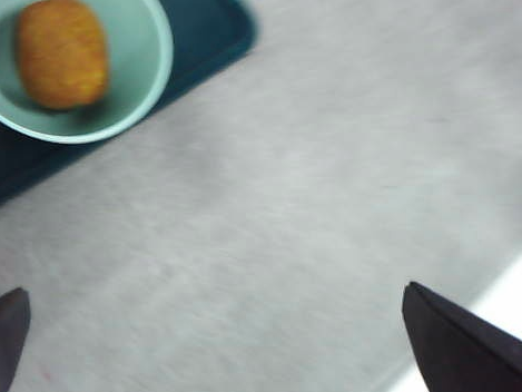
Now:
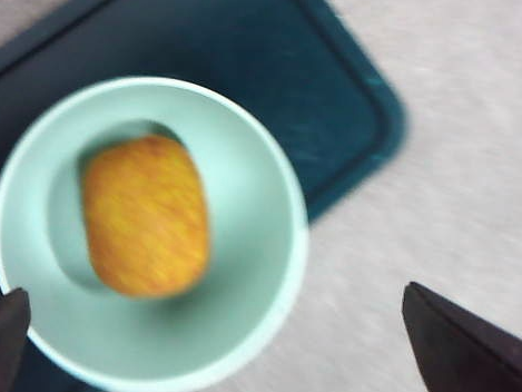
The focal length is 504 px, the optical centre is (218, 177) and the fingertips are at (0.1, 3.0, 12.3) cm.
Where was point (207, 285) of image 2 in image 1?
[105, 104]
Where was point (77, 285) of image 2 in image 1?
[10, 102]
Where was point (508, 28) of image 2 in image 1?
out of view
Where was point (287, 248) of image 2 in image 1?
[156, 67]
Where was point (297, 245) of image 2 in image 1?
[162, 66]
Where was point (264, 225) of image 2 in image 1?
[142, 51]
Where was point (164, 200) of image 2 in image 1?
[75, 31]
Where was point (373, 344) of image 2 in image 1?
[227, 179]
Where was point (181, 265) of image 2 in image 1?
[86, 78]
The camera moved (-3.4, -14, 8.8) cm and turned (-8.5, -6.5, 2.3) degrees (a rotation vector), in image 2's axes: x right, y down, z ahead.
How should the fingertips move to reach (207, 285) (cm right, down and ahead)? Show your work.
In image 1: (105, 104)
Lens distortion: small
Without the rotation = (105, 104) rotated by (8.5, 6.5, -2.3) degrees = (157, 31)
Shift in y = 31 - 285 = -254 px
Pixels from centre = 31 - 177 = -146 px
Depth = (focal length * move down - pixels from centre * move ahead) / shift = (504 * (-14) - (-146) * 8.8) / (-254) = (-7056 - (-1284.8)) / (-254) = -5771.2 / (-254) = 22.7 cm
Right of the camera = (x - centre x) * depth / focal length = (207 - 218) * 22.7 / 504 = -0.5 cm
Down from the camera = (y - centre y) * depth / focal length = (285 - 177) * 22.7 / 504 = 4.9 cm
Offset = (right, down, depth) - fingertips = (-0.5, 4.9, 22.7) - (0.1, 3.0, 12.3) = (-0.6, 1.9, 10.4) cm
Between the fingers? no
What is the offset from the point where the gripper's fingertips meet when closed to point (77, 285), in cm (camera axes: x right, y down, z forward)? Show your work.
In image 1: (10, 102)
Lens distortion: small
Without the rotation = (10, 102) rotated by (8.5, 6.5, -2.3) degrees = (65, 35)
Shift in y = 35 - 285 = -250 px
Pixels from centre = 35 - 177 = -142 px
Depth = (focal length * move down - pixels from centre * move ahead) / shift = (504 * (-14) - (-142) * 8.8) / (-250) = (-7056 - (-1249.6)) / (-250) = -5806.4 / (-250) = 23.2 cm
Right of the camera = (x - centre x) * depth / focal length = (77 - 218) * 23.2 / 504 = -6.5 cm
Down from the camera = (y - centre y) * depth / focal length = (285 - 177) * 23.2 / 504 = 5.0 cm
Offset = (right, down, depth) - fingertips = (-6.5, 5.0, 23.2) - (0.1, 3.0, 12.3) = (-6.6, 2.0, 10.9) cm
Between the fingers? no
